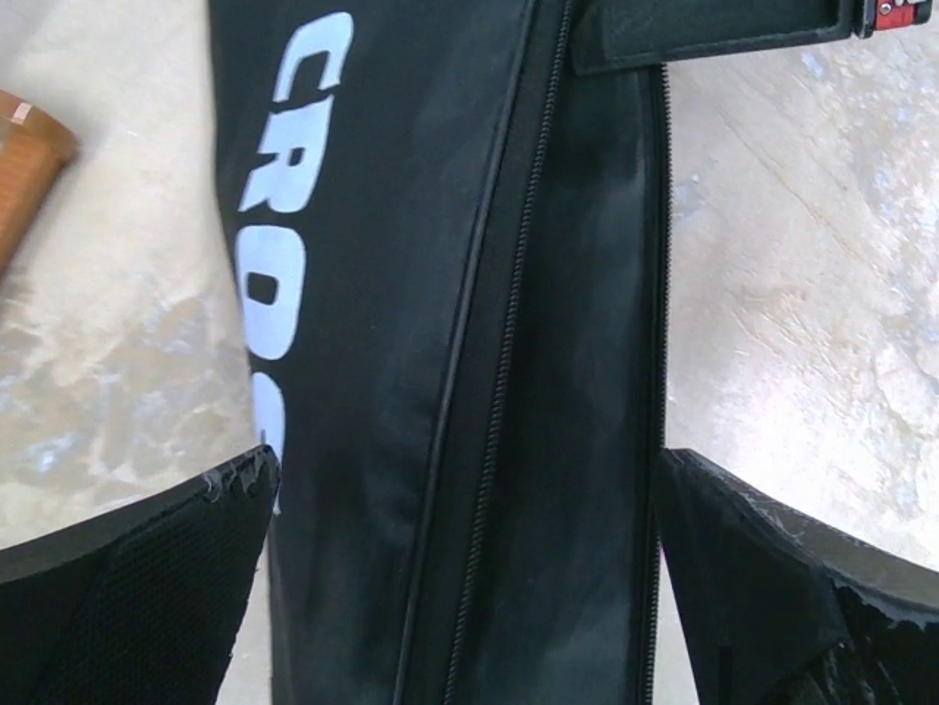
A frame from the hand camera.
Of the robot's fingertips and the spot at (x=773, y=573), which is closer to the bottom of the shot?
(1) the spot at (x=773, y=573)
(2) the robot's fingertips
1
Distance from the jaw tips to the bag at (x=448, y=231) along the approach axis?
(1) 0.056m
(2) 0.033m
1
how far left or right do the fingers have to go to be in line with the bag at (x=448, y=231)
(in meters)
Left: 0.009m.
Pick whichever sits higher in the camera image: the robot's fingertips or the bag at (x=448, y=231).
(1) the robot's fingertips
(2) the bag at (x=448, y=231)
2
